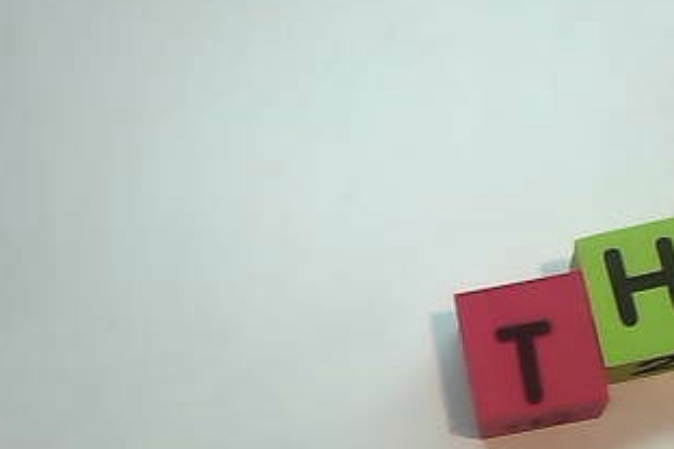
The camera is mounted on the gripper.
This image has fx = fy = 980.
Suppose the lime green block at (x=651, y=275) gets towed away from the red block at (x=532, y=350). Which side of the lime green block at (x=651, y=275) is at the front, left or right?
right
If a robot told to pick up whichever of the lime green block at (x=651, y=275) or the red block at (x=532, y=350) is on the right grabbed the wrong one, which did it grab?
the red block
If the items were numbered upward starting from the bottom of the picture, which of the red block at (x=532, y=350) or the lime green block at (x=651, y=275) gets the larger number?
the lime green block
If this photo were rotated 180 degrees, which would then sit nearer the bottom edge, the red block at (x=532, y=350) or the lime green block at (x=651, y=275)?
the lime green block
